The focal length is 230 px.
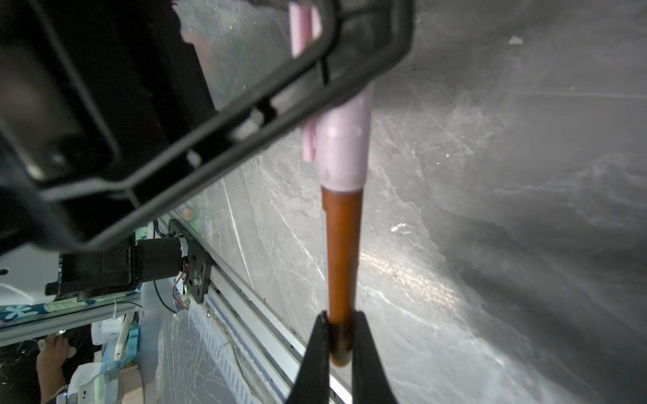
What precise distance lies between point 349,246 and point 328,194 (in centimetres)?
1.8

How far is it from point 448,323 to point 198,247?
36.7 centimetres

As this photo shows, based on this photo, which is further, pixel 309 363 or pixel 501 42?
pixel 501 42

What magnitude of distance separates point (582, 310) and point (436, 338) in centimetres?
6.9

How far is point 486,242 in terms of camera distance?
122 millimetres

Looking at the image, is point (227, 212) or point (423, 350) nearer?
point (423, 350)

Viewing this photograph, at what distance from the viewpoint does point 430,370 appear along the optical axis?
13.9 cm

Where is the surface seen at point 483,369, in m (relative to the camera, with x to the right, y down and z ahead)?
(0.077, 0.087, 0.121)

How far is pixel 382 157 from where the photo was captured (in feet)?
0.54

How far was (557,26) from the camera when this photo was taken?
0.11 meters

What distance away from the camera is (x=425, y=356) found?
0.14 meters

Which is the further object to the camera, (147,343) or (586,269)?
(147,343)

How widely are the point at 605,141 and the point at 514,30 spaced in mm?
66

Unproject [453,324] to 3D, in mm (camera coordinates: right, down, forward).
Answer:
(66, 70, 131)

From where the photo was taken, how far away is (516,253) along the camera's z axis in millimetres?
114

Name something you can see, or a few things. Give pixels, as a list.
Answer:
- pale pink cap (344, 154)
- brown pen (341, 251)

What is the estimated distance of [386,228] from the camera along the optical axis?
6.31 inches

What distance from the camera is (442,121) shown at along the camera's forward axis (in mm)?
138
